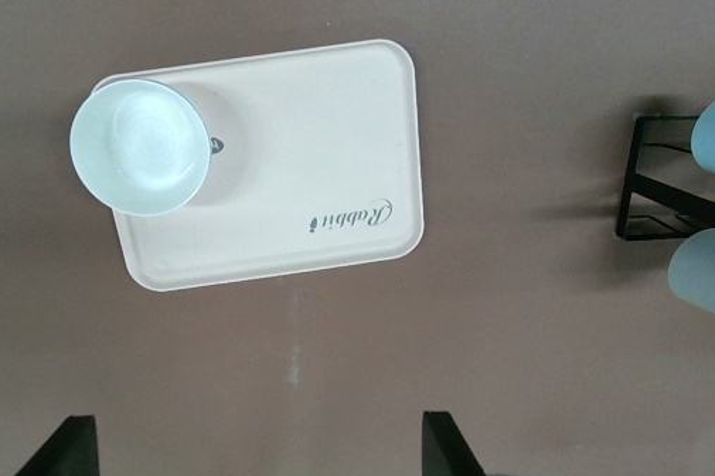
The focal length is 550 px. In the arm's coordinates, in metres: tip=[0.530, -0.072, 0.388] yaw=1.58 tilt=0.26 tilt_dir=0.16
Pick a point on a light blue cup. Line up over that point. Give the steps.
Light blue cup: at (140, 145)
Where the gripper would land: (269, 142)
Error right in the image ≈ -0.119 m
Error up in the image ≈ 0.005 m
Image right, in the arm's axes = (cos(yaw), sin(yaw)) = (cos(1.58), sin(1.58)) = (-0.009, 1.000)
Image up, in the arm's axes = (-sin(yaw), cos(yaw)) = (-1.000, -0.009)
Move = error right × image right + error up × image up = -0.119 × (-0.009, 1.000) + 0.005 × (-1.000, -0.009) = (-0.004, -0.119) m
Goal = tip + move = (0.530, -0.072) + (-0.004, -0.119) = (0.526, -0.191) m
Distance to move = √((-0.004)² + (-0.119)²) = 0.119 m
Already lined up (within 0.02 m)? 0.119 ≥ 0.02, so no
